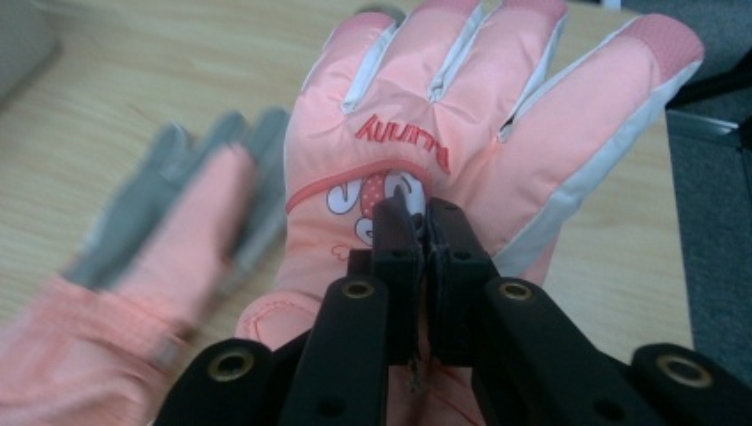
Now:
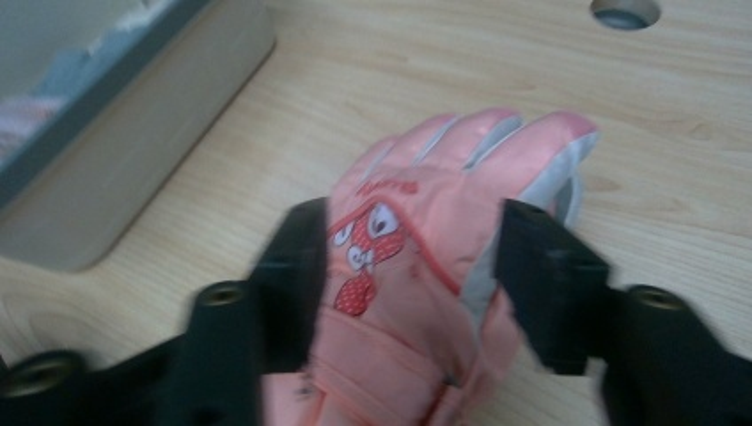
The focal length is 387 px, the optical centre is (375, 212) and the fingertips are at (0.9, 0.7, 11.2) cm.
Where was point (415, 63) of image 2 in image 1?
[199, 65]
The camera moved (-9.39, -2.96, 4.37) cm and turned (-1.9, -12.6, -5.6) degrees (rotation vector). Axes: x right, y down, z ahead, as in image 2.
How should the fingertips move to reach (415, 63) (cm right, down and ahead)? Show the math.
In image 1: (199, 65)
Lens distortion: small
With the camera's turn undone = (199, 65) rotated by (1.9, 12.6, 5.6) degrees = (307, 49)
Shift in x = 307 − 415 = -108 px
Pixels from centre = 307 − 375 = -68 px
Depth = (focal length × move right − pixels from centre × move ahead) / shift = (387 × (-9.39) − (-68) × 4.37) / (-108) = (-3633.93 − (-297.16)) / (-108) = -3336.77 / (-108) = 30.9 cm
Right of the camera = (x − centre x) × depth / focal length = (415 − 375) × 30.9 / 387 = 3.2 cm
Down from the camera = (y − centre y) × depth / focal length = (63 − 212) × 30.9 / 387 = -11.9 cm
From the fingertips = (right, down, depth) − fingertips = (3.2, -11.9, 30.9) − (0.9, 0.7, 11.2) = (2.3, -12.6, 19.7) cm
Would closing now pinch that exact spot? no
